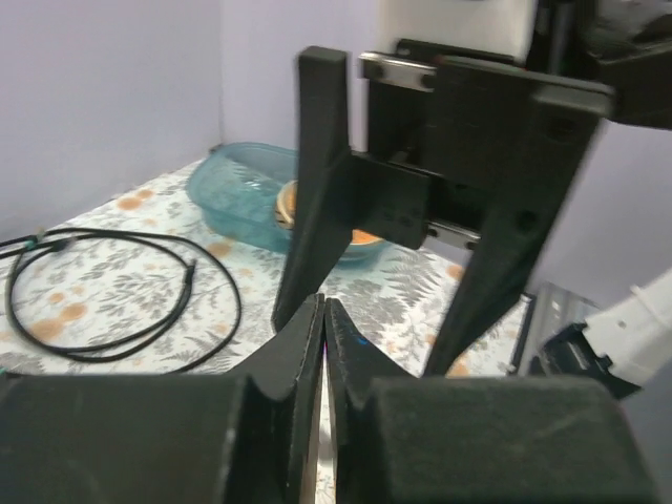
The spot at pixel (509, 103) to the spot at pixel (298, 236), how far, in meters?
0.096 m
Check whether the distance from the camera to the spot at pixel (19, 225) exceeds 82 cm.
nope
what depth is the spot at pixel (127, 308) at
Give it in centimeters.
55.3 cm
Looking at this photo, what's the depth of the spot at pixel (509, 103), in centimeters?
14.0 cm
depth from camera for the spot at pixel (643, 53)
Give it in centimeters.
13.8 cm
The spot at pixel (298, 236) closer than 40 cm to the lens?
yep
